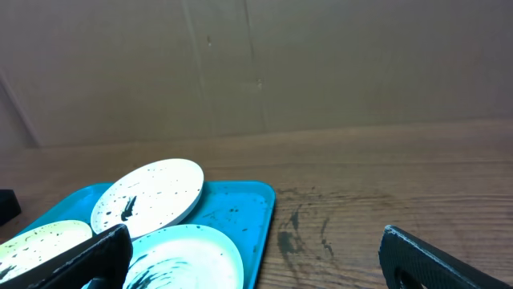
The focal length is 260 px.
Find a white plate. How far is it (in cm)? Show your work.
Position in the image: (152, 197)
Edges: (90, 218), (202, 180)
Size in pixels = sqrt((202 - 90)^2 + (218 - 180)^2) = 118 px
True size ≈ 18.3 cm
Distance from the camera = focal length * true size / size in pixels = 260 * 18.3 / 118 = 40.3 cm
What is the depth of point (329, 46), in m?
0.517
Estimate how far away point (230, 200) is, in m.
0.417
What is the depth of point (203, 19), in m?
0.562
